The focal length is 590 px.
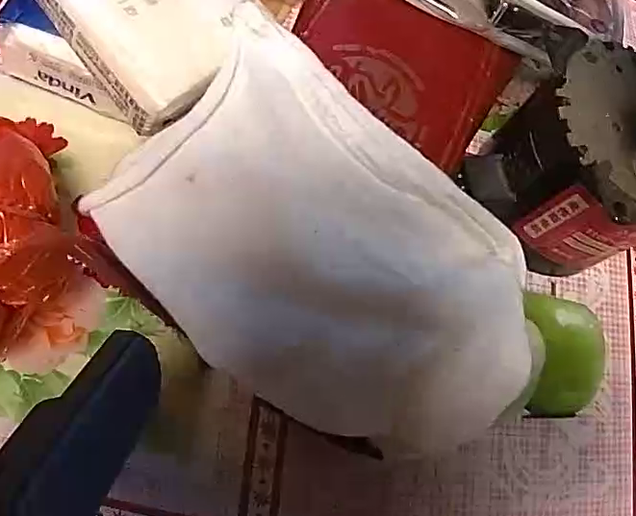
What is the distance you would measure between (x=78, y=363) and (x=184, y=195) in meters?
0.056

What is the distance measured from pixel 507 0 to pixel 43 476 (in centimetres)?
17.8

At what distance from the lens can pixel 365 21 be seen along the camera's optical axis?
16.8 cm

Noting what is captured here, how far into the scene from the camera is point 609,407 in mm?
176

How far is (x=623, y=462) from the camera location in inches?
6.71

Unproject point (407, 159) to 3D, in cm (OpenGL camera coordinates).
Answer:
(2.0, 2.3, -13.4)

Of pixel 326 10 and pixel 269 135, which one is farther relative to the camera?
pixel 326 10

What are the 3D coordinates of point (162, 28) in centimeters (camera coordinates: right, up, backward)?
(-4.0, 5.5, -13.6)

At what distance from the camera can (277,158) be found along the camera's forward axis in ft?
0.430

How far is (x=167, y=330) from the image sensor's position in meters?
0.155

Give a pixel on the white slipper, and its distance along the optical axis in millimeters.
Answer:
[313, 241], 128 millimeters

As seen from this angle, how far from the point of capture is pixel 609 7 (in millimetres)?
185

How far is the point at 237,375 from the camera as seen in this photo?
5.03 inches

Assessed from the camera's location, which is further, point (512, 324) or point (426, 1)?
point (426, 1)

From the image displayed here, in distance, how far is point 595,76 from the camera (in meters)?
0.147

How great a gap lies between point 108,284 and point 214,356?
44 mm

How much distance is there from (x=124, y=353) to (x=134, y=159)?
0.050m

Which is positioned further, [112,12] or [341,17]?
[341,17]
